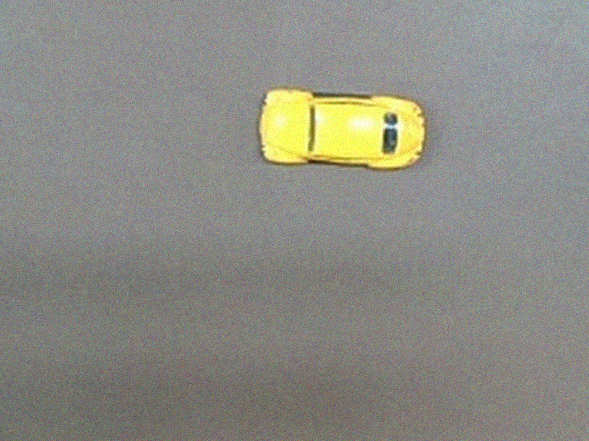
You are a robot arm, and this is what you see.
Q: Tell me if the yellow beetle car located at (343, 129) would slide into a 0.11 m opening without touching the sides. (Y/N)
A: Y.
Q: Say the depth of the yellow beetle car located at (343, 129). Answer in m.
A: 0.589 m.
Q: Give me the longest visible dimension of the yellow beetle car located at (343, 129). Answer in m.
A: 0.106 m.
